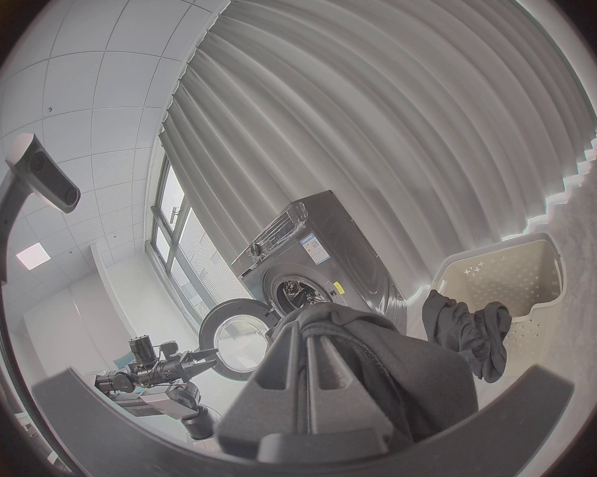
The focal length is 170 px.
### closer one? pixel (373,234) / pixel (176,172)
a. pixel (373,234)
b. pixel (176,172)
a

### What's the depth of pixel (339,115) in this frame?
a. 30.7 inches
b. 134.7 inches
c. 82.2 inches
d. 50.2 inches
a

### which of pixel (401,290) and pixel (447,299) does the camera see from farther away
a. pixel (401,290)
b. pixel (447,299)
a

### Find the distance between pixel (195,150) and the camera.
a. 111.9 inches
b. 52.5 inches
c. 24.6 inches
b

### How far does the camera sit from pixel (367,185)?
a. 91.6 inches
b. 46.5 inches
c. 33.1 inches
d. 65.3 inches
c

